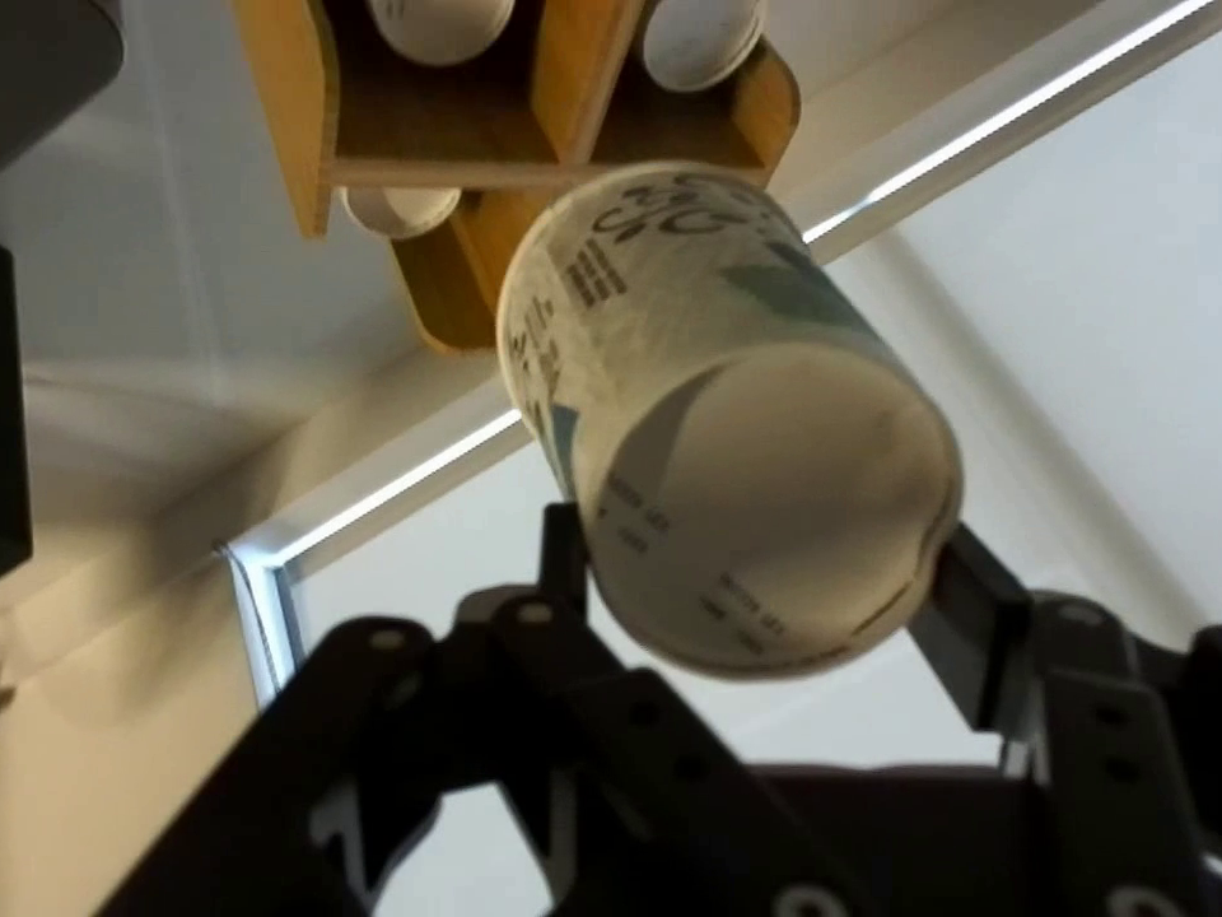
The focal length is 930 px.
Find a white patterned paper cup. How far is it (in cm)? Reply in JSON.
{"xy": [738, 428], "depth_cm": 13.7}
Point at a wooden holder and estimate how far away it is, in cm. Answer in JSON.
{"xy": [507, 125], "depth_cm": 41.1}
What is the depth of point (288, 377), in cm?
116.1
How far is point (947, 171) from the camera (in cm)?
112.5
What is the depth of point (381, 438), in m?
1.181
